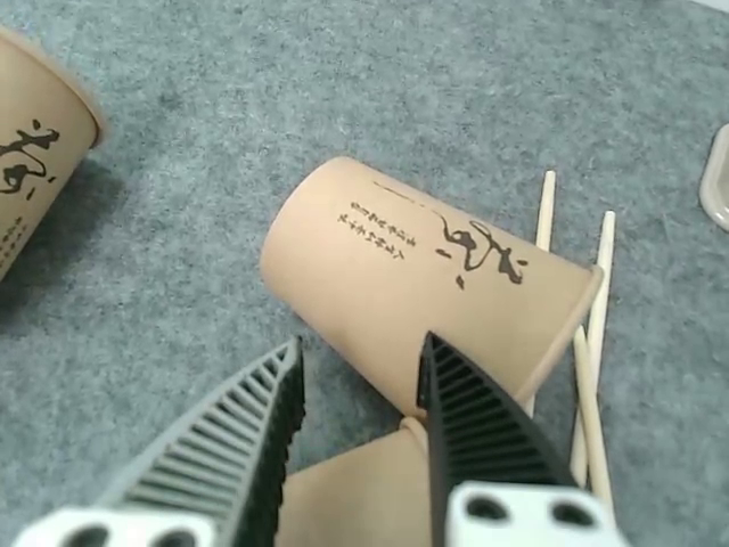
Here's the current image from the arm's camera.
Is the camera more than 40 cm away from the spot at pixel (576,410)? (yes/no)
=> No
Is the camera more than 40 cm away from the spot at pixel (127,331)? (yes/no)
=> No
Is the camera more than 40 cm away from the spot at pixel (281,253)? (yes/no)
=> No
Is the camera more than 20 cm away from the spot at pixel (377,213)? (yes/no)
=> No
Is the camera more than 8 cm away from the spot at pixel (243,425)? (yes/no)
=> Yes
